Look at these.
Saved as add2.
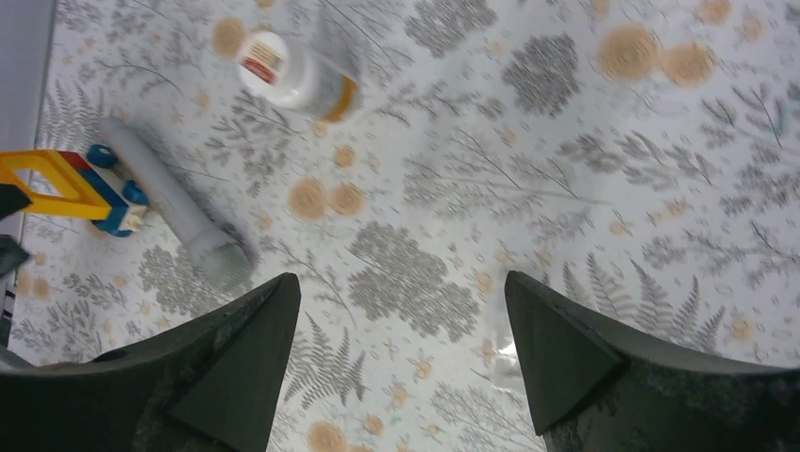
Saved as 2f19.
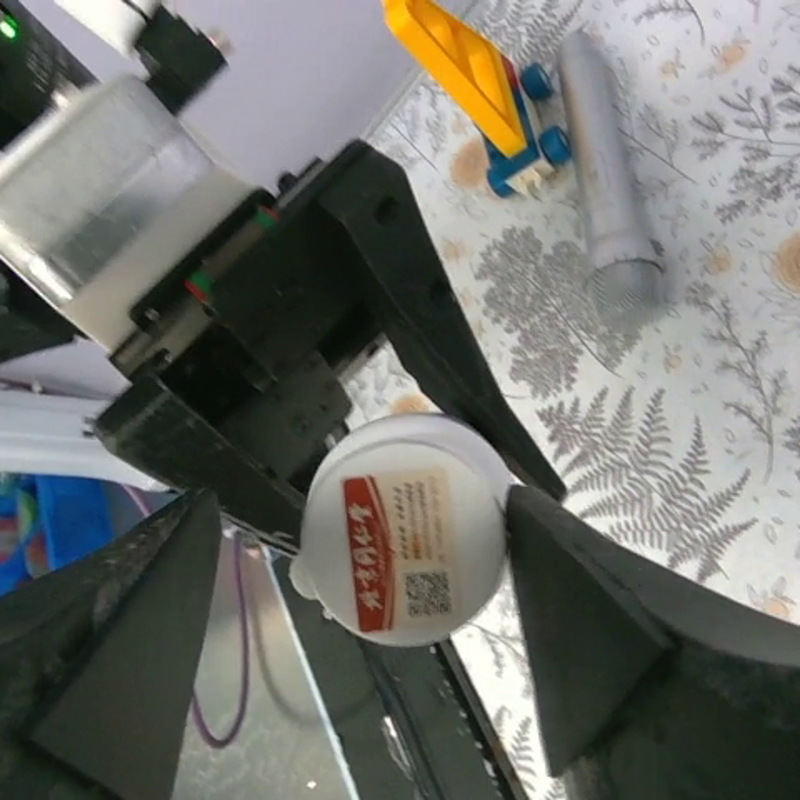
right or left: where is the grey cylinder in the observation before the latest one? left
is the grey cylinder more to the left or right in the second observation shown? right
